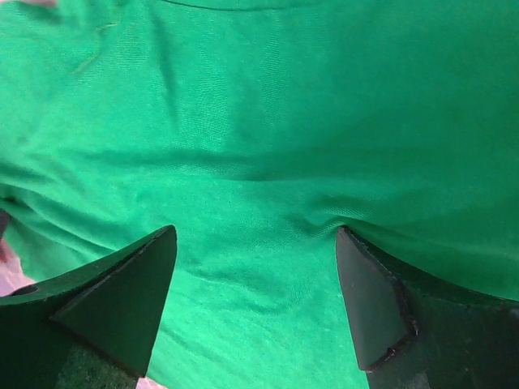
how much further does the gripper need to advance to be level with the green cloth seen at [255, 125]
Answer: 3.6 centimeters forward.
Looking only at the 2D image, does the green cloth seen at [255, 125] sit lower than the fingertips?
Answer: No.
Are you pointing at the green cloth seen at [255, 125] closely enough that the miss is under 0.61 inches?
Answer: no
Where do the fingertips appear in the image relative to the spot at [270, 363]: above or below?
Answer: Above.
